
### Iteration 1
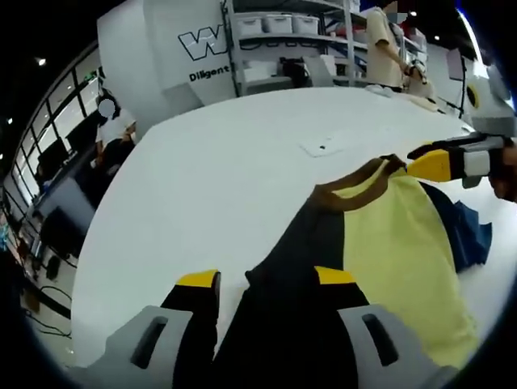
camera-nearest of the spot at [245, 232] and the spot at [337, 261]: spot at [337, 261]
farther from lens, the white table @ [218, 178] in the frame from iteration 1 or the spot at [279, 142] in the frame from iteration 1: spot at [279, 142] in the frame from iteration 1
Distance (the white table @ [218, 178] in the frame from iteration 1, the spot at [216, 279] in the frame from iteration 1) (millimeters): 181

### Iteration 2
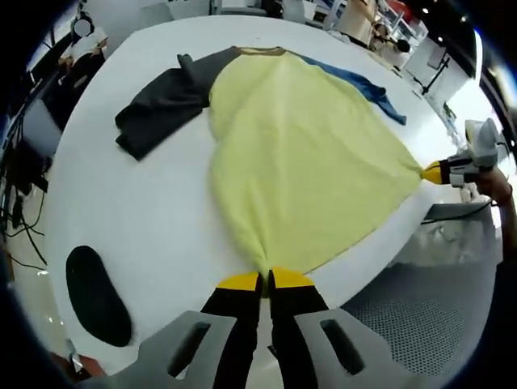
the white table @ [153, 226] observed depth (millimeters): 129
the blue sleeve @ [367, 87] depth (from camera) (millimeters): 329
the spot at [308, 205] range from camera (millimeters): 160
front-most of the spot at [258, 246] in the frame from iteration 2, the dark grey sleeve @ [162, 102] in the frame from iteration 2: spot at [258, 246] in the frame from iteration 2
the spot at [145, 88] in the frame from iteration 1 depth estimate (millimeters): 1376
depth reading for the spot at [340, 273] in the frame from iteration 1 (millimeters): 89
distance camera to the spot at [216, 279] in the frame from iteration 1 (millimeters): 91
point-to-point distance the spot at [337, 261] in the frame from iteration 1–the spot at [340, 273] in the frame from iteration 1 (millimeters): 49
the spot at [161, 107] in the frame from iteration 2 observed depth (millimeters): 170
